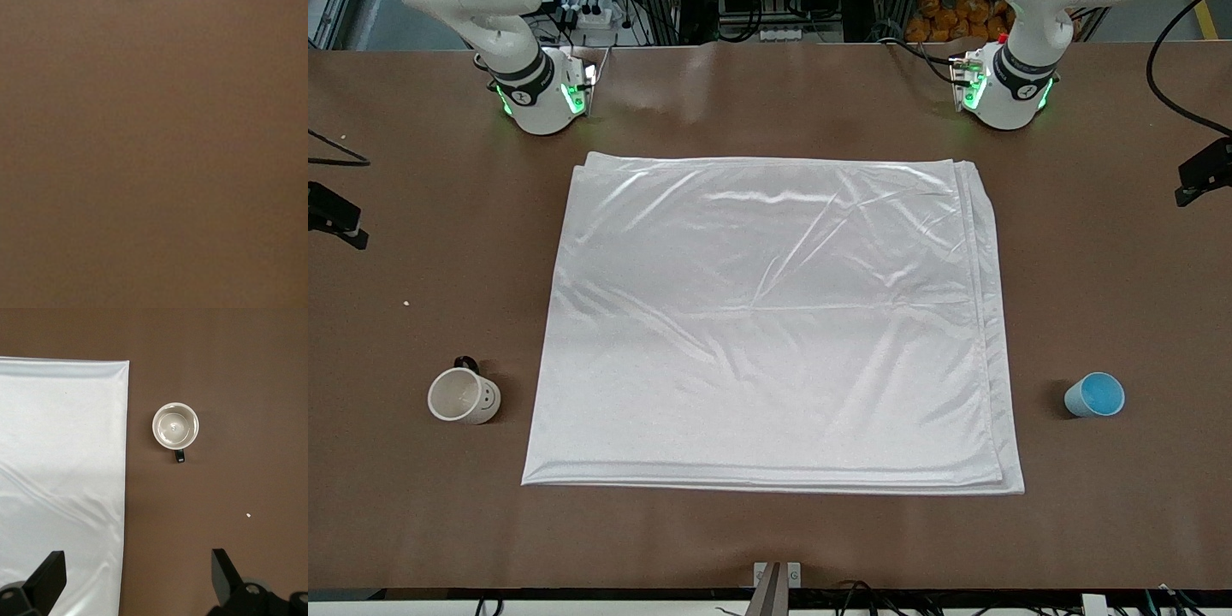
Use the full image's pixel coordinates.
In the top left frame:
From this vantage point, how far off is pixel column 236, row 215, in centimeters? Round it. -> ~63 cm.
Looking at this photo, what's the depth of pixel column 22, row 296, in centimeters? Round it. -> ~69 cm.
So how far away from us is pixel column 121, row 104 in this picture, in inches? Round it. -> ~25 in.
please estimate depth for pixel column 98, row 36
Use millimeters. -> ~614 mm.
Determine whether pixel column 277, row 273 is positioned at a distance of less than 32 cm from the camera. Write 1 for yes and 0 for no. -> 0
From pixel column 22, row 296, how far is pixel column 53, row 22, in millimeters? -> ~301 mm.
